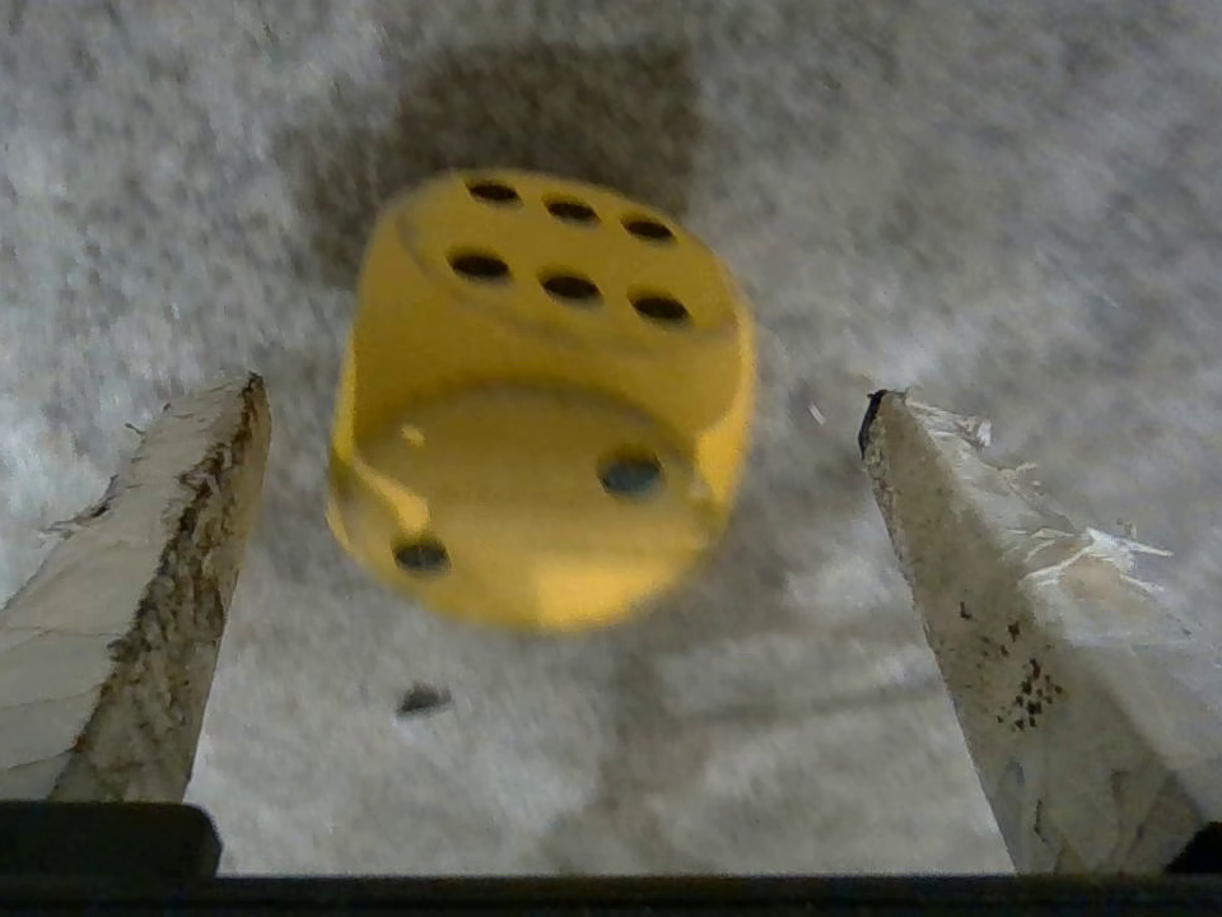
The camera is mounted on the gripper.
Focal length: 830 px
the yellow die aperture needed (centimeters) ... 5
